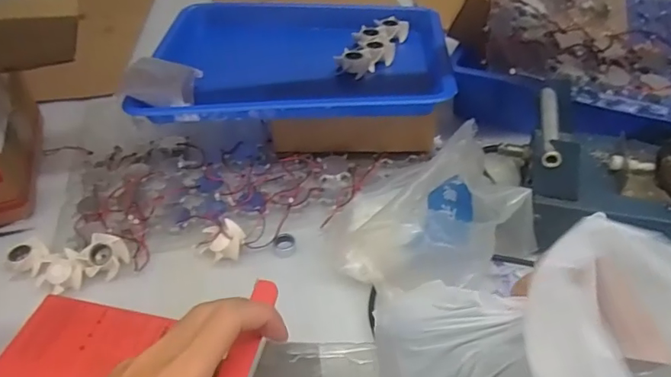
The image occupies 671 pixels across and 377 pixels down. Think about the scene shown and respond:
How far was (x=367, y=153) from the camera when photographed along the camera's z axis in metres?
0.583

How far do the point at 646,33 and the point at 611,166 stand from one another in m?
0.220

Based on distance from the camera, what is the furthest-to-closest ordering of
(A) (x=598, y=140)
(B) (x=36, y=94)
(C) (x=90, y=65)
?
1. (C) (x=90, y=65)
2. (B) (x=36, y=94)
3. (A) (x=598, y=140)

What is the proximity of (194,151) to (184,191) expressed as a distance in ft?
0.225

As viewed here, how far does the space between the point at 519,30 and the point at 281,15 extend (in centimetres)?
29.9

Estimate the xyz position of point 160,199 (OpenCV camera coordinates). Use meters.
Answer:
(-0.196, 0.012, 0.560)

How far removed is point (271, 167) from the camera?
0.575 meters

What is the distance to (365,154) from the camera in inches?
22.83

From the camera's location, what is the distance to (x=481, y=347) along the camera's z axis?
233 millimetres

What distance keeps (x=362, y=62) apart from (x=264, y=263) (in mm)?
244

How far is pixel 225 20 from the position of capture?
2.157 ft

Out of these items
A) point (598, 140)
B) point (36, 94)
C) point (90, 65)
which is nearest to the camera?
point (598, 140)

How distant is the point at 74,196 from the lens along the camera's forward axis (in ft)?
1.864

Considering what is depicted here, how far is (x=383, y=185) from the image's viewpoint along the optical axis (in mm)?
522

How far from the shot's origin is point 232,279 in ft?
1.645

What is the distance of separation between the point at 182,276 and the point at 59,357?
0.161 meters

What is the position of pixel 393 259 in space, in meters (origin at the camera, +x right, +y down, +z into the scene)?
(0.049, 0.060, 0.434)

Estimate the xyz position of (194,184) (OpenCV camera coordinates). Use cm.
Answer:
(-16.2, -0.4, 57.6)

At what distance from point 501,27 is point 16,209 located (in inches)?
21.86

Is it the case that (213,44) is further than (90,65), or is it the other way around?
(90,65)

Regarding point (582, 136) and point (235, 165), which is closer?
point (582, 136)

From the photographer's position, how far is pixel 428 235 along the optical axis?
43.0 cm

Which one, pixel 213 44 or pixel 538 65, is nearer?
pixel 538 65
